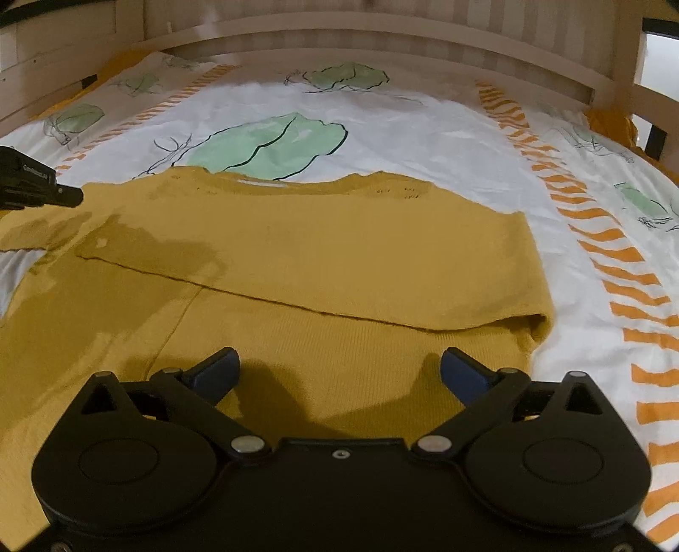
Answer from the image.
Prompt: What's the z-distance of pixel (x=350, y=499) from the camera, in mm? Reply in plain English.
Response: The distance between the lens and pixel (x=350, y=499) is 44 millimeters.

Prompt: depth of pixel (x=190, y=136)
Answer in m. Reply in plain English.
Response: Seen from the camera, pixel (x=190, y=136) lies at a depth of 0.456 meters.

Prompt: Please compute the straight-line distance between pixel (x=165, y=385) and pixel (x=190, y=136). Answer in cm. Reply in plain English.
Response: A straight line from pixel (x=165, y=385) to pixel (x=190, y=136) would be 51.2 centimeters long.

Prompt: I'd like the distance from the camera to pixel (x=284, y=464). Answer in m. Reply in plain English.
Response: The distance from the camera to pixel (x=284, y=464) is 0.052 meters.

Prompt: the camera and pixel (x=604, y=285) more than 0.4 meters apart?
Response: no

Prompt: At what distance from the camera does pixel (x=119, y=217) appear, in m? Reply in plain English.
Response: In camera coordinates, pixel (x=119, y=217) has a depth of 0.253 meters.

